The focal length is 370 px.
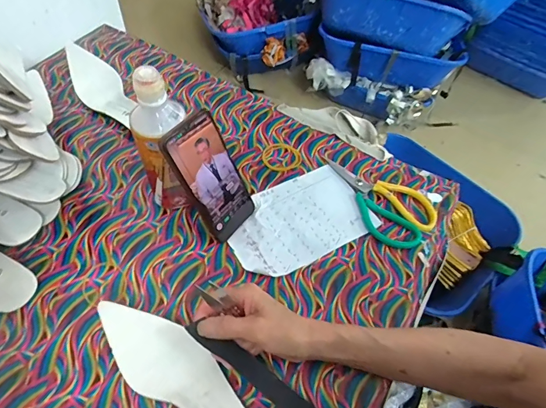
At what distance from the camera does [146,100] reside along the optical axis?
0.385 meters

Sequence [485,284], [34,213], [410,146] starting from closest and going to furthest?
[34,213] → [485,284] → [410,146]

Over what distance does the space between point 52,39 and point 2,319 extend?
52.8 centimetres

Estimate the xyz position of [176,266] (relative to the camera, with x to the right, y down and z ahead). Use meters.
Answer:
(-0.124, 0.080, 0.468)

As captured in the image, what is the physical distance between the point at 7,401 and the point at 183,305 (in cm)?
19.3

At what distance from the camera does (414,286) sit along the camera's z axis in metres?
0.485

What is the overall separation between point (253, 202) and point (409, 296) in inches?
9.61

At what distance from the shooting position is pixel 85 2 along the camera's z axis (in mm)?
716

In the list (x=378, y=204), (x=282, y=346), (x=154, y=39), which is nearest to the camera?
(x=282, y=346)

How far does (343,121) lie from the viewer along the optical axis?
74.2cm

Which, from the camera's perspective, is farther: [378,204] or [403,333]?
[378,204]

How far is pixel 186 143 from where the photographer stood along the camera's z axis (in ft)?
1.355

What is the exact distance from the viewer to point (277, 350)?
0.365 m

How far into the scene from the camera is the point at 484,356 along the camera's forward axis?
1.256 ft

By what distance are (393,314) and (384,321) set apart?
0.054ft

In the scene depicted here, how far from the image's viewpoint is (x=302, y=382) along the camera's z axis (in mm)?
404

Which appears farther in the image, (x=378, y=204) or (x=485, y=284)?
(x=485, y=284)

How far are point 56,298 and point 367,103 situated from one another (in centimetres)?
152.7

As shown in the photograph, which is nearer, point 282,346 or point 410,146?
point 282,346

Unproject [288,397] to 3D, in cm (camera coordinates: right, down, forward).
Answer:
(1.6, 19.9, 37.6)

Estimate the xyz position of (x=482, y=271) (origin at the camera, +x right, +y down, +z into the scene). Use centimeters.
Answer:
(67.5, 21.9, 118.5)

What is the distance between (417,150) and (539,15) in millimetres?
1558

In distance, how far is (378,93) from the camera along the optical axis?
5.490 feet
